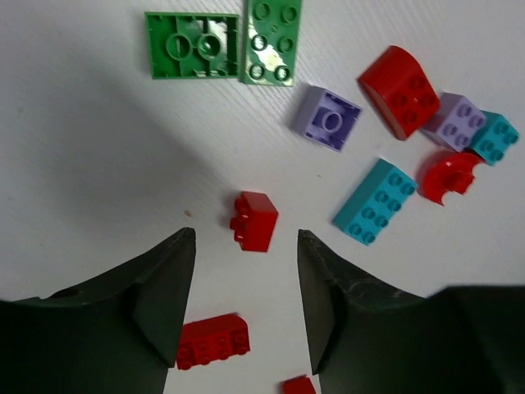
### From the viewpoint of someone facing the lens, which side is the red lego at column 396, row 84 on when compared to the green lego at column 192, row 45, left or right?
left

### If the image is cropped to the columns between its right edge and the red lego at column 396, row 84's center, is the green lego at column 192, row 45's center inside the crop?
no

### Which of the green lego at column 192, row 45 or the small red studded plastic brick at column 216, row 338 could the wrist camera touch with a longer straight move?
the small red studded plastic brick

